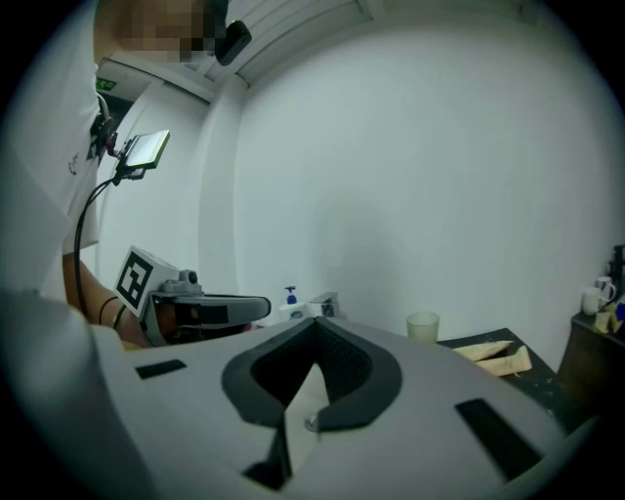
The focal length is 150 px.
greater camera distance (the surface at <285, 147>, the surface at <237, 260>) = The surface at <237, 260>.
the surface at <415, 319> to the surface at <187, 339> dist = 446 millimeters.
estimated depth of the surface at <200, 239> = 601 millimeters.
closest between the surface at <317, 254> and the surface at <187, 339> = The surface at <187, 339>.
sensor-to-surface at <415, 319> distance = 299 millimeters.
Distance (the surface at <294, 283>, the surface at <285, 147>) = 604 millimeters.
distance from camera to the surface at <294, 283> = 554 millimeters.
the surface at <200, 239> to the surface at <237, 260> straight line = 212 millimeters.
